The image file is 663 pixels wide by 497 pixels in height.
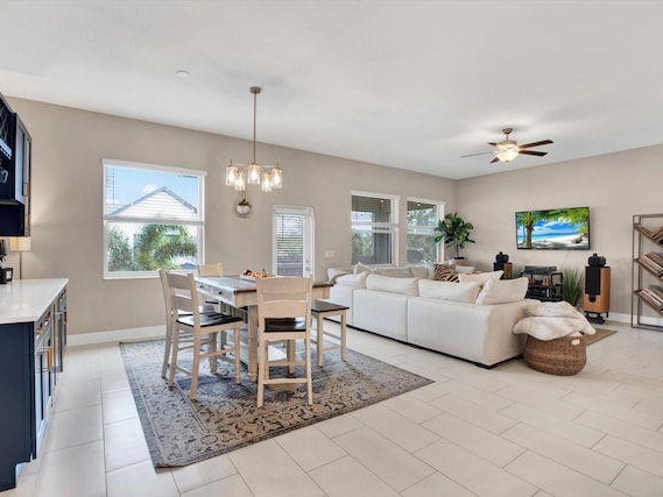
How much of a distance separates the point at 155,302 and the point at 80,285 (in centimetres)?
87

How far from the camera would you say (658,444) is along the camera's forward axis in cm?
228

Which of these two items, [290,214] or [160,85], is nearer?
[160,85]

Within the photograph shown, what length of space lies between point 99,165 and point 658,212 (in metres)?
8.09

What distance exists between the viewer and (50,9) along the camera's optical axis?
8.24 ft

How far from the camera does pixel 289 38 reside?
9.29 ft

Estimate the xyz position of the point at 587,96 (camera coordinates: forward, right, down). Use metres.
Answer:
(3.86, 2.73, -1.63)

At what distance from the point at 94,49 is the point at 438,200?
6.96 metres

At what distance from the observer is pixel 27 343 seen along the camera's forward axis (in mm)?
1857

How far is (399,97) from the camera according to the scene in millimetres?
3950

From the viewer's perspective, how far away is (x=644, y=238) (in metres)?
5.82

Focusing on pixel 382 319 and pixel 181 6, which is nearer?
pixel 181 6

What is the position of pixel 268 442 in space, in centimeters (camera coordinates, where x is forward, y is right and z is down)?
(229, -40, 123)

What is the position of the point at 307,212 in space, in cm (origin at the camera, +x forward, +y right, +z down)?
(630, -43, -63)

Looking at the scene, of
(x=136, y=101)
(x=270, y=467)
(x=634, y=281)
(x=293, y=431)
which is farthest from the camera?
(x=634, y=281)

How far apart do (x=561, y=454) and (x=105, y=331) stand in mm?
4825

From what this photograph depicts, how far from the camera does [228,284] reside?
330 cm

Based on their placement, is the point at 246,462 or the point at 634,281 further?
the point at 634,281

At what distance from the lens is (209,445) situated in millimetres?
2257

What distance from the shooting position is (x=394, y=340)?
4.68m

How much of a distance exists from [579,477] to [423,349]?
2332 mm

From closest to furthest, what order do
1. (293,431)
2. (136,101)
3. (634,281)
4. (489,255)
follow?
(293,431), (136,101), (634,281), (489,255)

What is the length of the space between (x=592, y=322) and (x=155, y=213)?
700 cm
